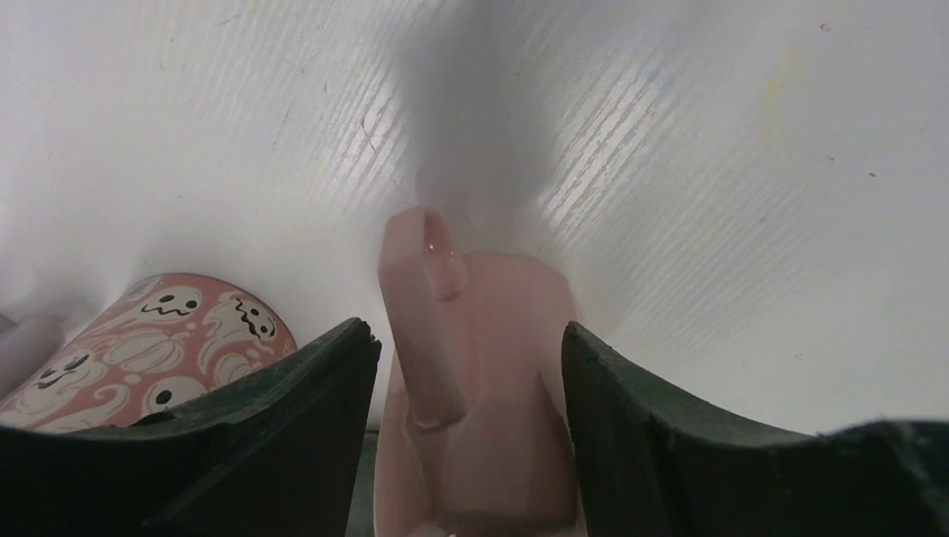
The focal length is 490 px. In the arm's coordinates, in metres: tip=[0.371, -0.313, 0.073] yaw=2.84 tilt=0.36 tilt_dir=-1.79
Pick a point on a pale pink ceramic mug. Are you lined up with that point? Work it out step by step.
Pale pink ceramic mug: at (491, 336)
Where the gripper would land: (465, 327)
Offset right in the image ~ 0.008 m
Offset up in the image ~ -0.006 m
Image right, in the arm's axes = (cos(yaw), sin(yaw)) = (cos(2.84), sin(2.84)) = (-0.955, 0.297)
Image up, in the arm's axes = (-sin(yaw), cos(yaw)) = (-0.297, -0.955)
Move = offset right * image right + offset up * image up = 0.008 * (-0.955, 0.297) + (-0.006) * (-0.297, -0.955) = (-0.006, 0.008) m
New position = tip + move = (0.371, -0.313) + (-0.006, 0.008) = (0.365, -0.305) m
Length of the move = sqrt((-0.006)**2 + 0.008**2) = 0.010 m
Lined up (within 0.02 m)? 0.010 < 0.02, so yes
